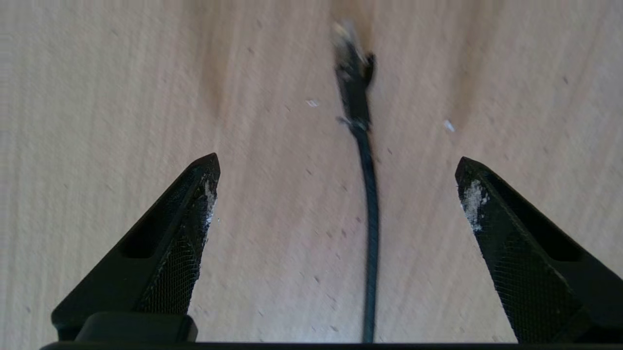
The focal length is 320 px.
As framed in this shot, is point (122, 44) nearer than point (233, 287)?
Yes

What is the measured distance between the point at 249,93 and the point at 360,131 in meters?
0.048

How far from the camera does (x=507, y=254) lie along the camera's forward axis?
3.34 inches

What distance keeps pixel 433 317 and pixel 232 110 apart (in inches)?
5.25

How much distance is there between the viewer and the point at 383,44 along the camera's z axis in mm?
124

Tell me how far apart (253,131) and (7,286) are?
13.8cm

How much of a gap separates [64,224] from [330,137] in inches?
4.89

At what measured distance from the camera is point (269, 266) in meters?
0.144

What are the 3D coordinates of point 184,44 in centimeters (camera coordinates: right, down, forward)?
(-5.2, -5.2, 12.3)

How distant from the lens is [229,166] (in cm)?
13.4

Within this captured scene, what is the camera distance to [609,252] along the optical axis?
0.473ft

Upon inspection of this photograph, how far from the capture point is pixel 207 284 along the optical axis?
14.6 cm

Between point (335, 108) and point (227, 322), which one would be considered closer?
point (335, 108)

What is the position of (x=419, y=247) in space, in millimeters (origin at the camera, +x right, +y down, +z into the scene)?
(47, 32, 144)

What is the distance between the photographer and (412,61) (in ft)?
0.413

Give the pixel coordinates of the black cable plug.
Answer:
(352, 68)

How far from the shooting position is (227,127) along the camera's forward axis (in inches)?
5.13
